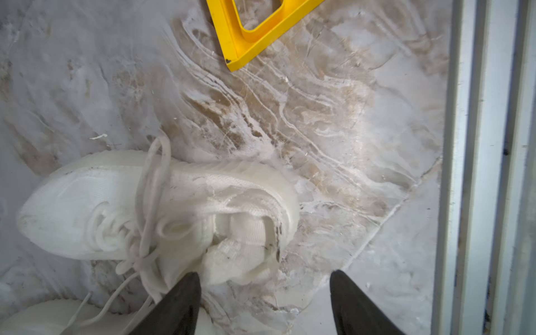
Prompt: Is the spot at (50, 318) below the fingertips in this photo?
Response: Yes.

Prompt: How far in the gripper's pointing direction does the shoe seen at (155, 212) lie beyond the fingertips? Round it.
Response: Roughly 4 cm.

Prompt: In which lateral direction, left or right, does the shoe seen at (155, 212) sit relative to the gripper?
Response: Pretty sure it's left.

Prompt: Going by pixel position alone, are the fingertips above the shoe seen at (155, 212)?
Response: No.

